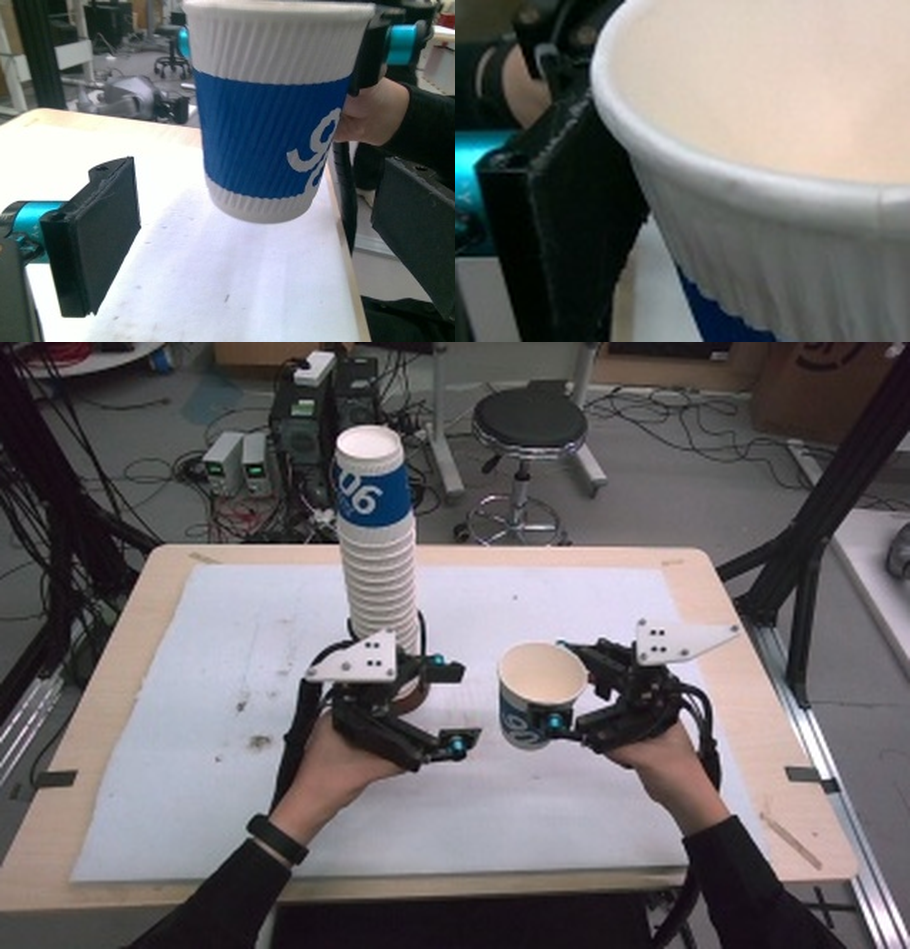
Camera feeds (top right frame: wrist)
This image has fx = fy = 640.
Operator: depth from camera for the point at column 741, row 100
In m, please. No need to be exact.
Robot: The camera is 0.10 m from the point at column 741, row 100.
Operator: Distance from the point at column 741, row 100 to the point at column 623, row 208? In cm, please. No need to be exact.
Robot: The distance is about 2 cm.
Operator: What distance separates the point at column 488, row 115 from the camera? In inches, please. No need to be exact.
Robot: Estimated at 13 in.
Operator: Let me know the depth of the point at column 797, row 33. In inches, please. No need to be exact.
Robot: 4 in from the camera.
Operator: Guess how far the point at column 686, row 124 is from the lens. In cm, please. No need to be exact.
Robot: Estimated at 9 cm.
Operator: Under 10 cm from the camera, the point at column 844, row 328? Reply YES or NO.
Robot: YES
